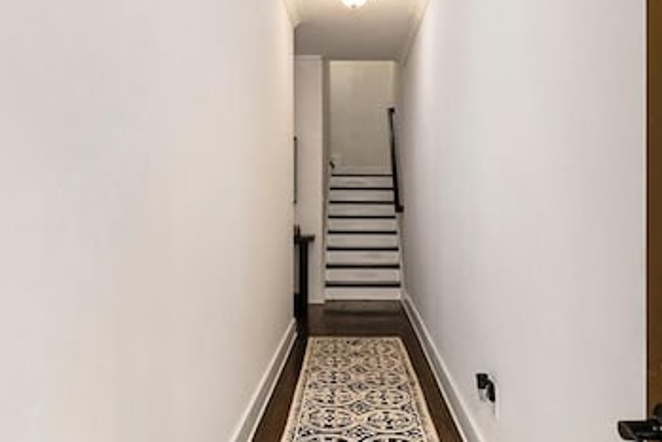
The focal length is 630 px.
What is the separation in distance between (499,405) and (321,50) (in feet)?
16.0

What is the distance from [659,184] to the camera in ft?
2.79

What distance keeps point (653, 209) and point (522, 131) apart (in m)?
1.15

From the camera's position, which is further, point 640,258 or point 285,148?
point 285,148

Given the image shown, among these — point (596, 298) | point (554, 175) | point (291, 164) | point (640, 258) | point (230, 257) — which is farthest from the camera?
point (291, 164)

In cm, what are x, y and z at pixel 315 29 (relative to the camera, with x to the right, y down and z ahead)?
(-13, -173, 568)

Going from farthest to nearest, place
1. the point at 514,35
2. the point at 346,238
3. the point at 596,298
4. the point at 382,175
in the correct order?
the point at 382,175 → the point at 346,238 → the point at 514,35 → the point at 596,298

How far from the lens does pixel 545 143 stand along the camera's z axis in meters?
1.74

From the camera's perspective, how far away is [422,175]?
5017mm

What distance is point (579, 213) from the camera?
1466mm

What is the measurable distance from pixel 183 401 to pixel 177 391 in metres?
0.07

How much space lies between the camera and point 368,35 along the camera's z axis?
5.92 meters

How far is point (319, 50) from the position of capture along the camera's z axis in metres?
6.48

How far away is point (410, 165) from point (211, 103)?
406cm

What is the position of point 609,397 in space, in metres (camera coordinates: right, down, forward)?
(0.58, 0.37, 1.30)

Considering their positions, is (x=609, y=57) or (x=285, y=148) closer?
(x=609, y=57)

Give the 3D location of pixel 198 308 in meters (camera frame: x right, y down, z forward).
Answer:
(-0.42, 0.28, 2.02)

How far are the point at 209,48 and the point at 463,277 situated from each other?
1661 millimetres

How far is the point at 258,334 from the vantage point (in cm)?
330

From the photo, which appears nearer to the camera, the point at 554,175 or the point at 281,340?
the point at 554,175

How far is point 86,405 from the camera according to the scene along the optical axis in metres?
1.20

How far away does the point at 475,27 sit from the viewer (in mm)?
2767

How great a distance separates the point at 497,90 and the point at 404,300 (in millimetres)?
4569
